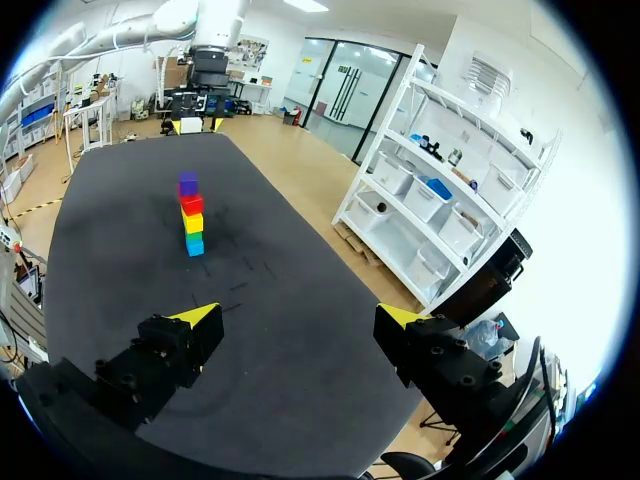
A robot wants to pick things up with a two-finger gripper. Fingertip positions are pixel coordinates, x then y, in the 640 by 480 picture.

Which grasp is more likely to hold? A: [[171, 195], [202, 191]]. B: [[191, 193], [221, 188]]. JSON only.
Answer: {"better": "A", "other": "finger_hits_object"}

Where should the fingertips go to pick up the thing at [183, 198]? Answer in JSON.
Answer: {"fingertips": [[176, 197], [202, 194]]}

